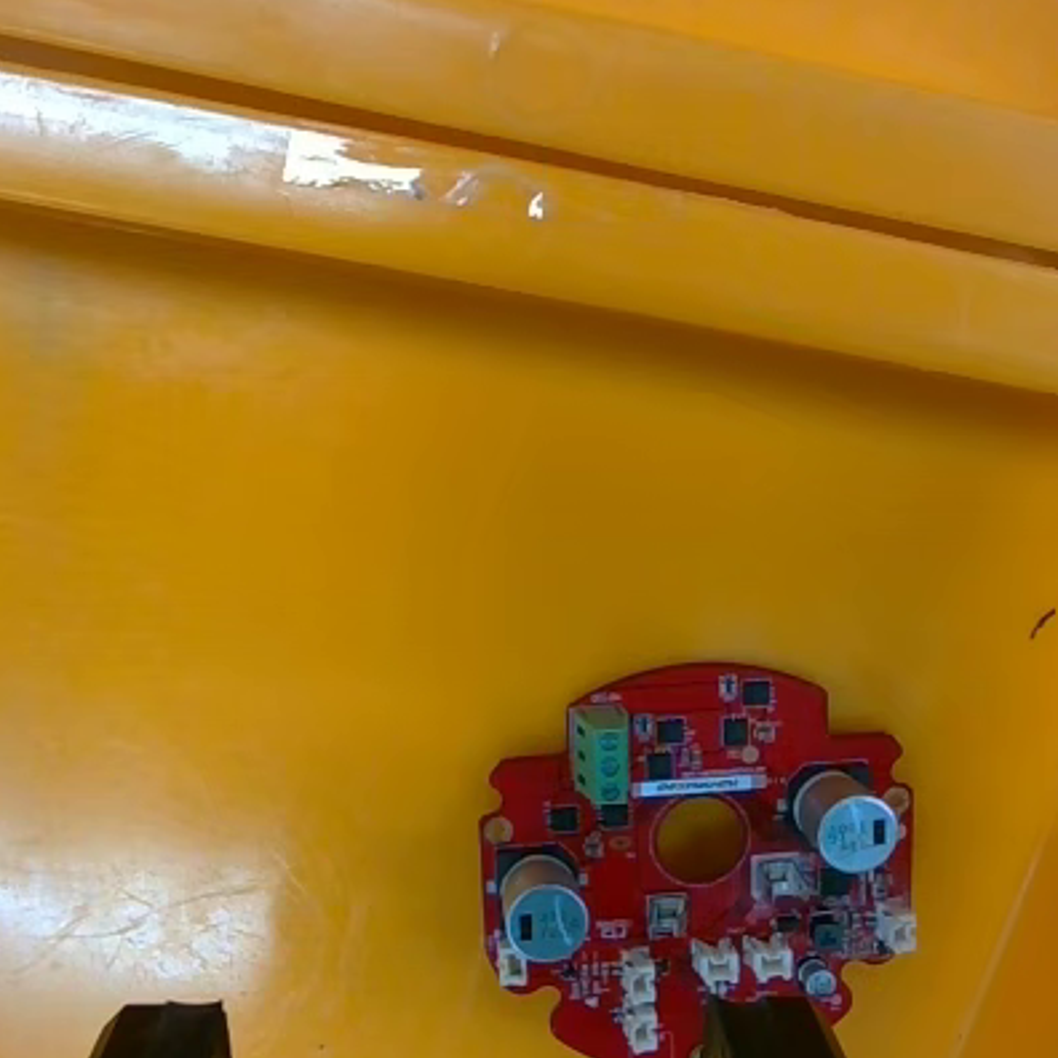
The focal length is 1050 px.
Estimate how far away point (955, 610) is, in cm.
21.4
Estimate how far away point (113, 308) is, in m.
0.187
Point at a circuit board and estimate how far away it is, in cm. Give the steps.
Position in the image: (695, 861)
Opposite edges: (482, 874), (909, 864)
Span in the image = √((909 - 482)² + (874 - 864)²) = 427 px
True span ≈ 9.2 cm
Depth = focal length × true span / span in the image = 1050 × 9.2 / 427 = 22.6 cm
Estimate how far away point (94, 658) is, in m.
0.206
